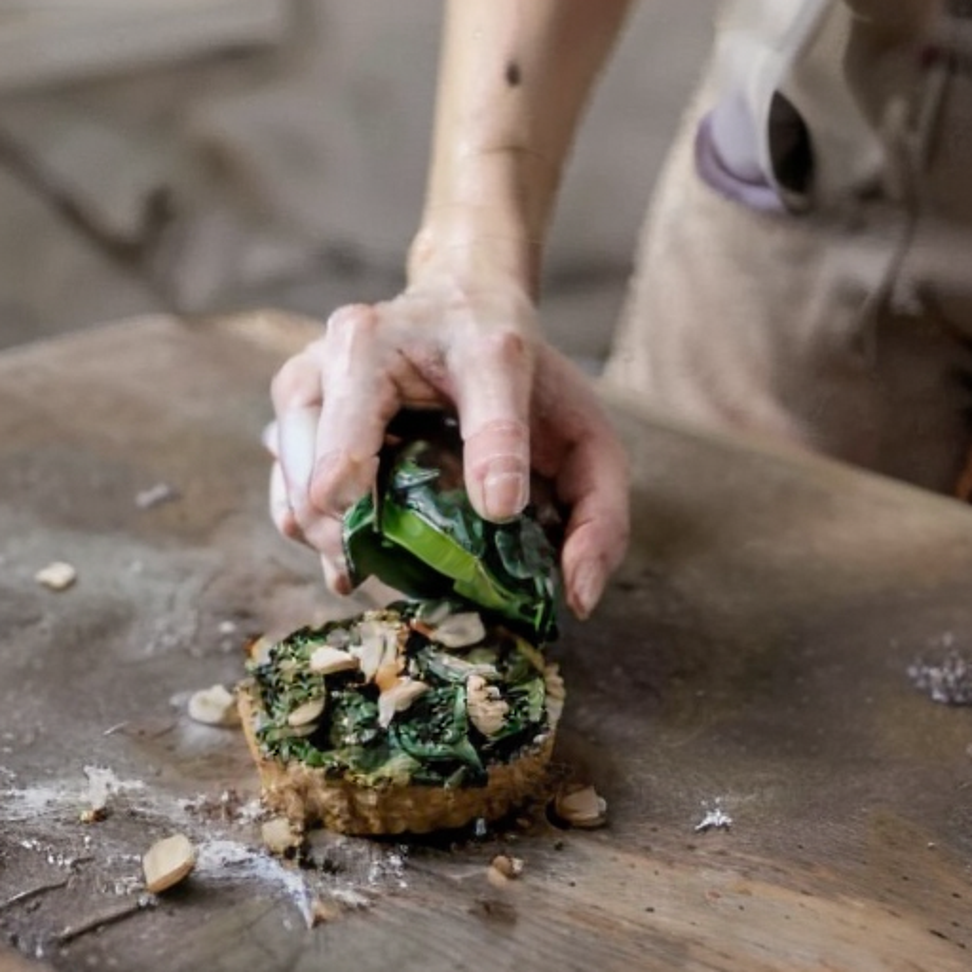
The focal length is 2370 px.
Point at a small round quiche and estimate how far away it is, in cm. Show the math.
Location: (401, 722)
Opposite edges: (245, 729), (560, 707)
Span in the image = √((560 - 245)² + (729 - 707)²) = 316 px
Actual span ≈ 10.2 cm
Depth = focal length × actual span / span in the image = 2370 × 10.2 / 316 = 76.5 cm
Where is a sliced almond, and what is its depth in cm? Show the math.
Location: (168, 862)
Opposite edges: (147, 889), (188, 840)
Span in the image = √((188 - 147)² + (889 - 840)²) = 64 px
Actual span ≈ 2.0 cm
Depth = focal length × actual span / span in the image = 2370 × 2.0 / 64 = 74.1 cm
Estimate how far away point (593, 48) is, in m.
0.956
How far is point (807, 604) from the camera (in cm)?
89.8
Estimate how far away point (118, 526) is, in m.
0.932
